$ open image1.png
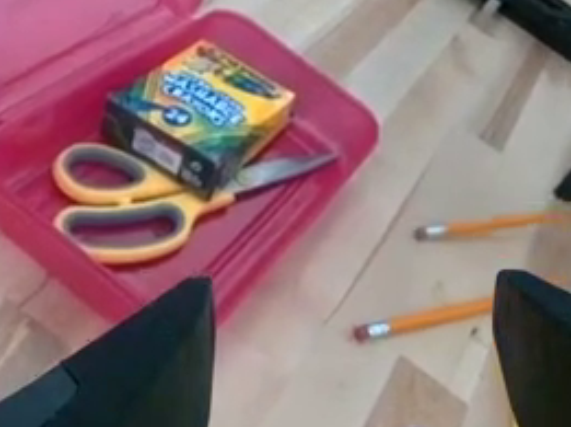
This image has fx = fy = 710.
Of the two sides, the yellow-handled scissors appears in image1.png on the left.
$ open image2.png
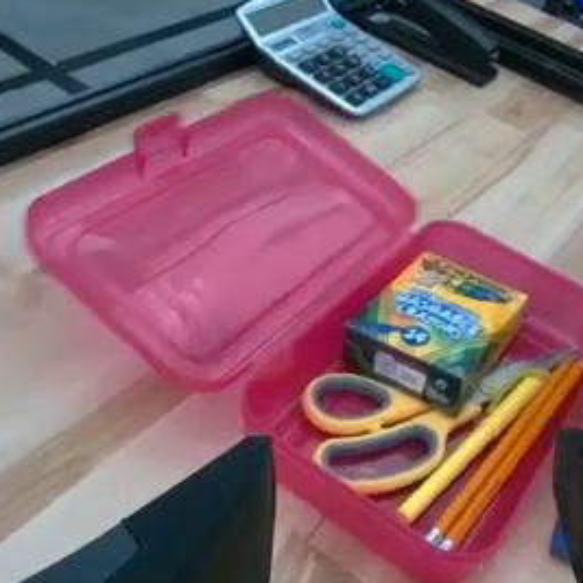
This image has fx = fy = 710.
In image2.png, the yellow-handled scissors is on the right.
